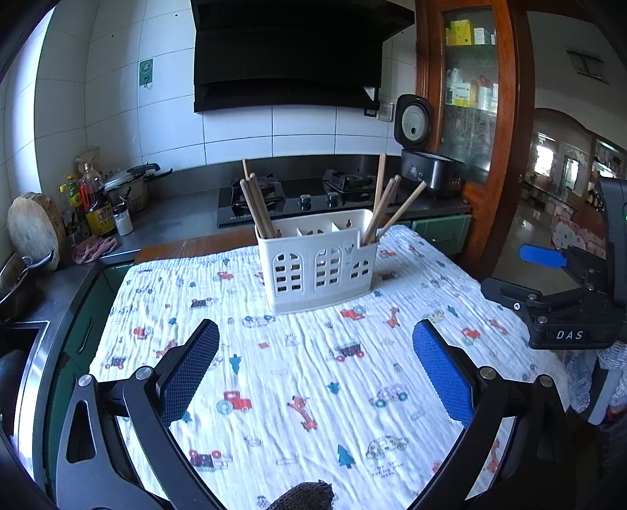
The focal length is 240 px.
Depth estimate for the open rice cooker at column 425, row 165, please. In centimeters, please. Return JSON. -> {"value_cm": 98.4}
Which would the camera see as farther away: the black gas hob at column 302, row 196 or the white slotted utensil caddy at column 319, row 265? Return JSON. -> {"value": "black gas hob"}
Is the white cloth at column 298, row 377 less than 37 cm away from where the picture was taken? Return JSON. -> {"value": true}
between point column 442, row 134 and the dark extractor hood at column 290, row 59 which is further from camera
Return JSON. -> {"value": "point column 442, row 134"}
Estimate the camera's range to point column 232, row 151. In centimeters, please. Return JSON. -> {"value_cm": 104.1}
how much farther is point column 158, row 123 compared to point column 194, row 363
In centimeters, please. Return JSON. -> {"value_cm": 74.6}
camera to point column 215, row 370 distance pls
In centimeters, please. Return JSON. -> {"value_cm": 29.3}
